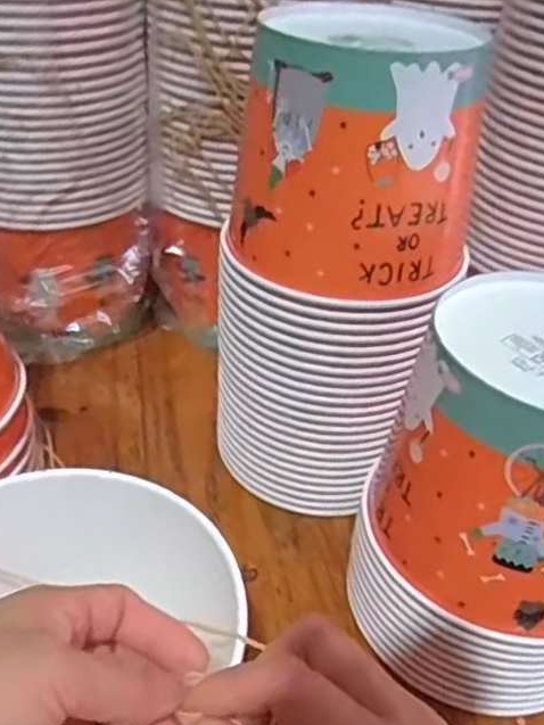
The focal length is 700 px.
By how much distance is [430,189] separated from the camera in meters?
0.390

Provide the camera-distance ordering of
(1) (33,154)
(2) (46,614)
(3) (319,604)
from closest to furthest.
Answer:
(2) (46,614), (3) (319,604), (1) (33,154)

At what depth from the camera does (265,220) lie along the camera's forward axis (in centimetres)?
41.2

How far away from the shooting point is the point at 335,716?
0.222 m

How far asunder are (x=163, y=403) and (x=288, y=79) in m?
0.310

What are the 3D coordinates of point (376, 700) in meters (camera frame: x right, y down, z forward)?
(0.035, 0.113, 0.233)

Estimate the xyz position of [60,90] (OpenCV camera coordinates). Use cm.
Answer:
(-14.9, -19.2, 50.3)

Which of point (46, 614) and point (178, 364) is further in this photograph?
point (178, 364)

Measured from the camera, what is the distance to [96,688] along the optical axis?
0.214 m

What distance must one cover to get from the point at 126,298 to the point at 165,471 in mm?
175

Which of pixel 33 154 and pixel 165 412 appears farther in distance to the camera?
pixel 165 412

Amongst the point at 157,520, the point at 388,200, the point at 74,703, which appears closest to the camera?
the point at 74,703

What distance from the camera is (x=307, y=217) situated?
1.294 ft

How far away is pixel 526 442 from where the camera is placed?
1.004 ft

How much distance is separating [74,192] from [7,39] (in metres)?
0.113

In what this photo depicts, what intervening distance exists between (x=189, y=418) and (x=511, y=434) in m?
0.326

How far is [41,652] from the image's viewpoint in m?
0.204

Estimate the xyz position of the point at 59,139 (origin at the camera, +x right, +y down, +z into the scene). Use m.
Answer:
(-0.156, -0.163, 0.520)

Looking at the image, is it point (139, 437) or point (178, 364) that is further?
point (178, 364)

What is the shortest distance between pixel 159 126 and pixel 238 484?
287 millimetres

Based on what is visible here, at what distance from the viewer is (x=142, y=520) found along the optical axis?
0.338m

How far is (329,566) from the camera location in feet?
1.558

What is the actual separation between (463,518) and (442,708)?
0.452 feet
